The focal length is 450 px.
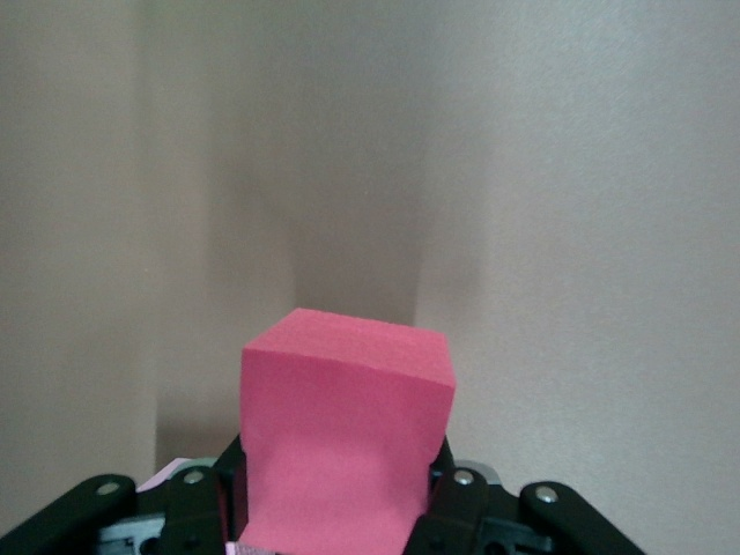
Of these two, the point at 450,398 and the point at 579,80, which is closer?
the point at 450,398

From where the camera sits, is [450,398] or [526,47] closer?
[450,398]

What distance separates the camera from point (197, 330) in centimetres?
25.7

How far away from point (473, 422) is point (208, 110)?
22.4 centimetres

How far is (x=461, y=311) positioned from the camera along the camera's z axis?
229 millimetres

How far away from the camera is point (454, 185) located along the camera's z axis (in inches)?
8.99

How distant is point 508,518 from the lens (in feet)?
0.348

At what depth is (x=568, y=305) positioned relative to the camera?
21.9 centimetres

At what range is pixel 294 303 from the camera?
0.807 feet

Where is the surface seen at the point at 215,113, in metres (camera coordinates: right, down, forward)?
(-0.090, -0.096, 0.253)

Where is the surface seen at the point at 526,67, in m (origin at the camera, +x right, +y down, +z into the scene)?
(0.076, -0.106, 0.220)

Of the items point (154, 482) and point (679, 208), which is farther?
point (154, 482)

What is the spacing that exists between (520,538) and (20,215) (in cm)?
32.6

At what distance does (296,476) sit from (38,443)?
0.250 meters

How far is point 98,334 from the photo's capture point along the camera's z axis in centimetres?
27.0

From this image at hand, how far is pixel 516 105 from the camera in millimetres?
222

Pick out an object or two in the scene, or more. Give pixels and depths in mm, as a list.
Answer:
- crimson block (347, 416): 121 mm

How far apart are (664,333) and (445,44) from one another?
0.178 m
